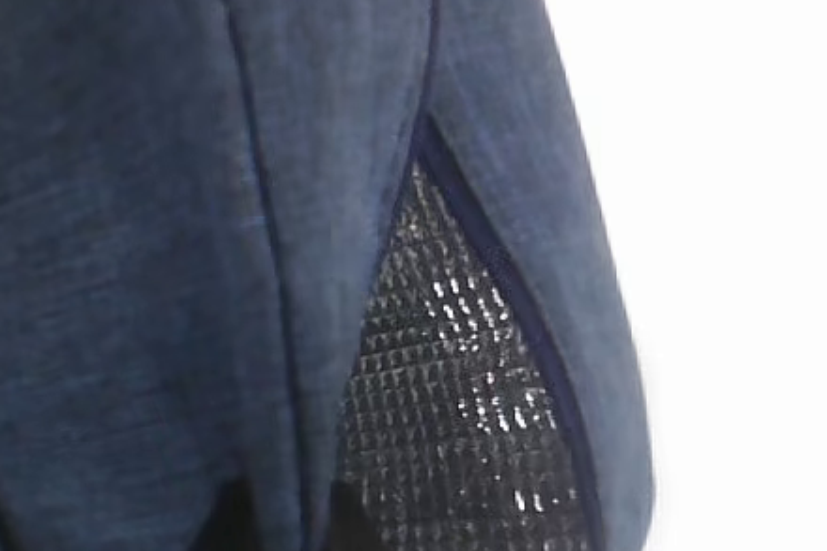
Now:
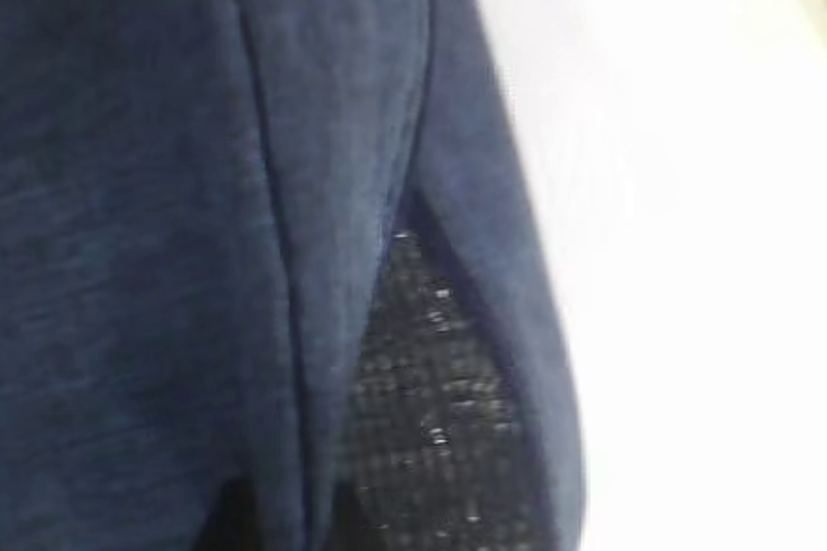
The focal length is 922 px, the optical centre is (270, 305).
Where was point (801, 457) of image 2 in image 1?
out of view
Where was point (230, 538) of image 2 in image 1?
on the gripper
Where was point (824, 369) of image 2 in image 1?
out of view
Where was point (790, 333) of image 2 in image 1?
out of view
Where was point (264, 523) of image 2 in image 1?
on the gripper
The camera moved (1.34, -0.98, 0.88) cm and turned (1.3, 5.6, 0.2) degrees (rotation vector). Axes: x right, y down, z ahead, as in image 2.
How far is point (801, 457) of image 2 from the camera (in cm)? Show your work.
In image 1: out of view, so can't triangulate
Estimated depth ≈ 31.6 cm
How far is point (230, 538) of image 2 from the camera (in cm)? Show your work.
In image 1: it moves with the camera, so can't triangulate
Estimated depth ≈ 10.0 cm
